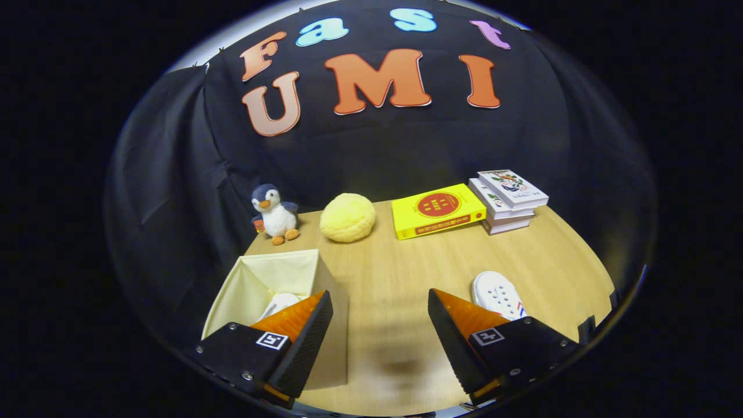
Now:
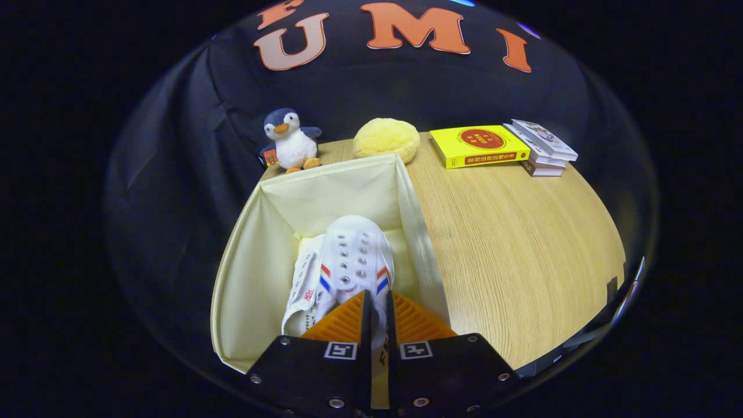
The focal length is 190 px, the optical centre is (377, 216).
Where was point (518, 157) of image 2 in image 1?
[473, 218]
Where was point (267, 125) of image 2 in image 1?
[253, 200]
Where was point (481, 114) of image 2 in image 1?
[450, 169]
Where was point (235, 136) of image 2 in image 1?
[236, 195]
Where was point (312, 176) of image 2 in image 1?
[269, 258]
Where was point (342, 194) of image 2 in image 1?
[290, 271]
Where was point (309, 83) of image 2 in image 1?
[292, 154]
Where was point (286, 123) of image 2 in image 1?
[268, 200]
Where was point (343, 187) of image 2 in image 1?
[289, 267]
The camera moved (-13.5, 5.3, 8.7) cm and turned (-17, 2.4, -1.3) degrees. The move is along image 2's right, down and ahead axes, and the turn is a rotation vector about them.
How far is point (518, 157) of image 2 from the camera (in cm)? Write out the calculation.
In image 1: (473, 218)
Lens distortion: too large to triangulate
Depth ~ 39.2 cm
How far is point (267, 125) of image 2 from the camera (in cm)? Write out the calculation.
In image 1: (253, 200)
Lens distortion: too large to triangulate
Depth ~ 39.2 cm
